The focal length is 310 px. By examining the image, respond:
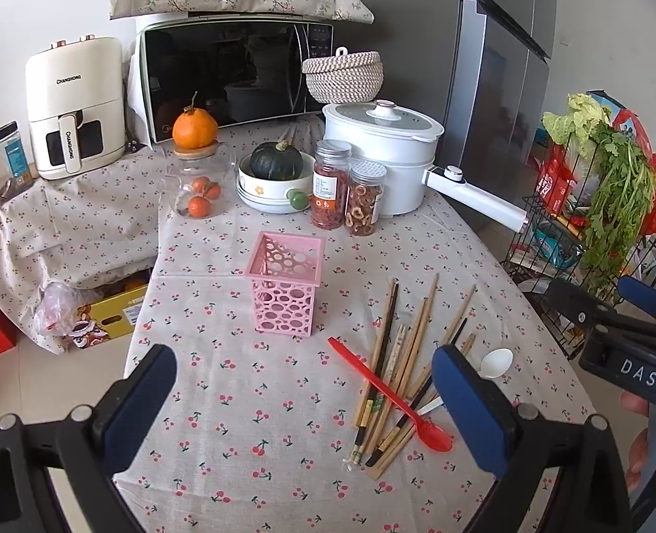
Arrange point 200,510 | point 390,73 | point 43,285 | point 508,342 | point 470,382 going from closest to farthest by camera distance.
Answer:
point 470,382 → point 200,510 → point 508,342 → point 43,285 → point 390,73

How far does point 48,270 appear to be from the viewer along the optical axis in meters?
0.45

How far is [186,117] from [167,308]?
0.31 meters

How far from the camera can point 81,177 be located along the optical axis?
18.09 inches

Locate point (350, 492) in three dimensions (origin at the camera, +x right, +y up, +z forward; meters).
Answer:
(0.025, -0.209, 0.225)

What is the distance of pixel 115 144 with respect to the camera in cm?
49.9

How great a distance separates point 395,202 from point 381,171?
0.10 metres

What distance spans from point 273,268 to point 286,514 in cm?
28.3

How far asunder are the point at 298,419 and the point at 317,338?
107 mm

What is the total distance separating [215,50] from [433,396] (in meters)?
0.68

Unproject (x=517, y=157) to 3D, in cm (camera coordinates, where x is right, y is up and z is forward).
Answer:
(80.0, 44.3, 103.7)

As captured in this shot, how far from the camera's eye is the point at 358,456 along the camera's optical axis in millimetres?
252

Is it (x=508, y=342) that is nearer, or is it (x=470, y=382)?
(x=470, y=382)

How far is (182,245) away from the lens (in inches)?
18.12

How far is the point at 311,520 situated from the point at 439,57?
2.895 feet

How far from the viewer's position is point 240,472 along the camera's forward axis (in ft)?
0.75

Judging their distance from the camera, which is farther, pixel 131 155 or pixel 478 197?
pixel 131 155

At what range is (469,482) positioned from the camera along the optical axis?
8.93 inches

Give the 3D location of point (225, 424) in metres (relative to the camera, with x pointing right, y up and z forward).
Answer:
(-0.100, -0.160, 0.267)

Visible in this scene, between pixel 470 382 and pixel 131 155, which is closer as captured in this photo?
pixel 470 382

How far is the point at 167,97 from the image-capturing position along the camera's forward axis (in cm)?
46.3

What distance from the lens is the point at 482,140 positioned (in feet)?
2.34

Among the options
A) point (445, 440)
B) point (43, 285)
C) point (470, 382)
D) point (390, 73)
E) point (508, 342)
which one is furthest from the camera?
point (390, 73)
